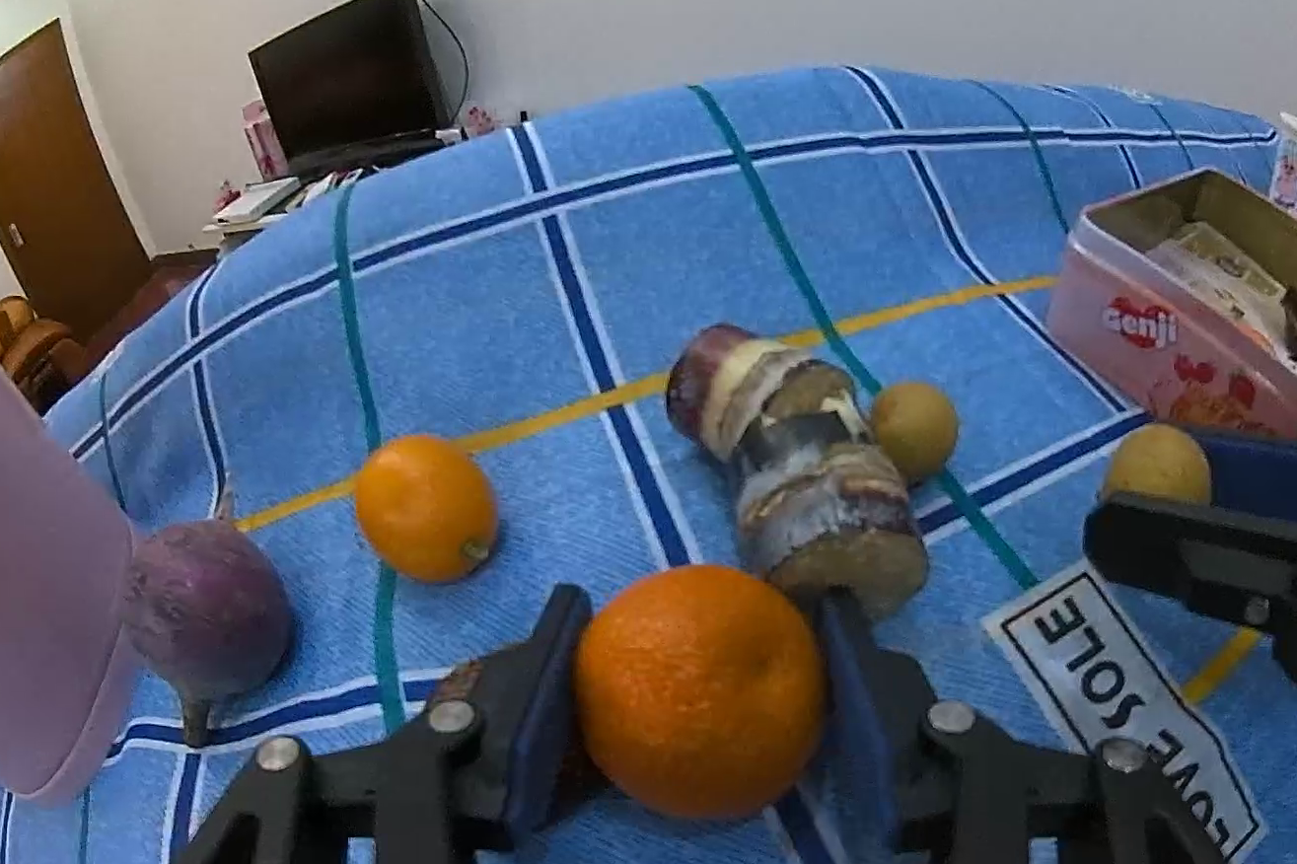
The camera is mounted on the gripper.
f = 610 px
Q1. Pretend the robot grabs the mottled brown-purple log and brings it to the purple round fruit at (207,625). Does the gripper carry it left or right in the frame?
A. left B. right
A1. A.

Q2. quick one: in the image, would the mottled brown-purple log go down or up to get to the purple round fruit at (207,625)?
A. up B. down
A2. B.

Q3. If the fingers spread to 2 cm, is the mottled brown-purple log narrow enough for them?
A. Yes B. No
A3. B.

